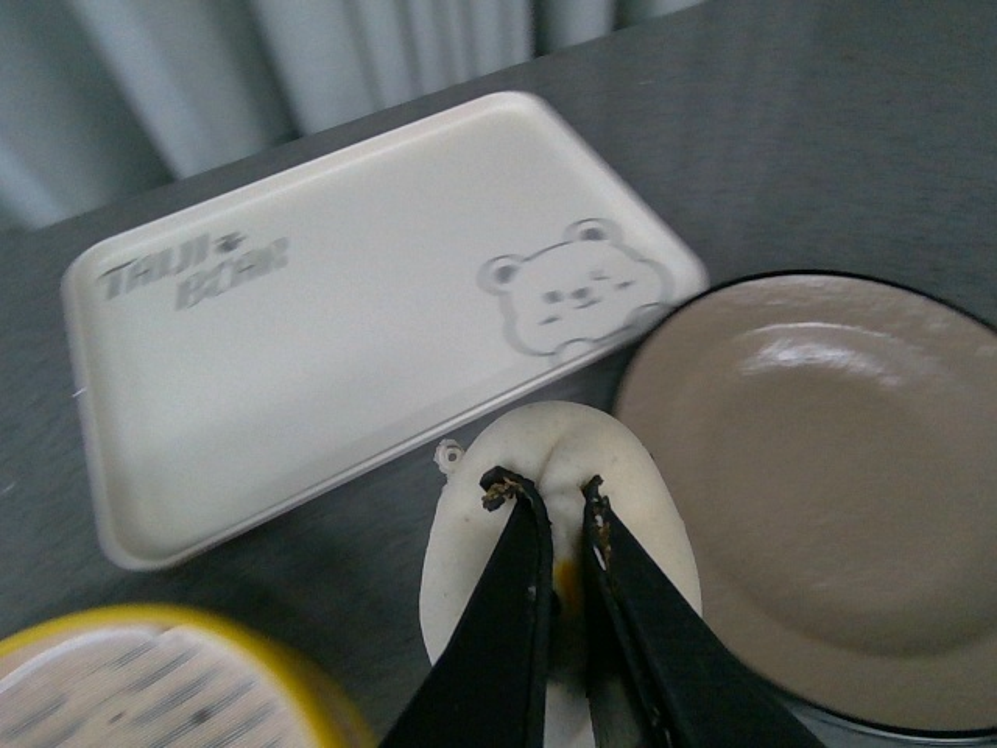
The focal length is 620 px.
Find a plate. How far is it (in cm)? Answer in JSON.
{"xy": [812, 412], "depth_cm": 31.5}
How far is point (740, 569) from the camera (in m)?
0.278
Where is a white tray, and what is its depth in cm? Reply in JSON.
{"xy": [292, 331], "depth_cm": 39.0}
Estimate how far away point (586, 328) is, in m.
0.374
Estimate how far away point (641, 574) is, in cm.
7.9
